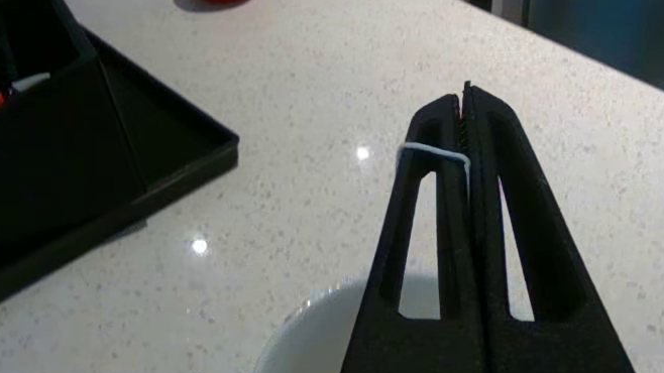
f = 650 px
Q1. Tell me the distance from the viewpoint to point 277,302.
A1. Estimated at 34.3 cm.

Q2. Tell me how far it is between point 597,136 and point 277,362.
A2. Roughly 28.8 cm in a straight line.

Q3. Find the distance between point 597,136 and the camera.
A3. Point 597,136 sits about 40.5 cm away.

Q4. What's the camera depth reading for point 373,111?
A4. About 45.2 cm from the camera.

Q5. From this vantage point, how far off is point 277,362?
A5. The camera is 20.5 cm from point 277,362.

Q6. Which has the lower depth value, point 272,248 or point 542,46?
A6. Pretty sure it's point 272,248.

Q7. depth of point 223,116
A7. Approximately 46.8 cm.

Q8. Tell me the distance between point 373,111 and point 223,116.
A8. Around 10.6 cm, point to point.

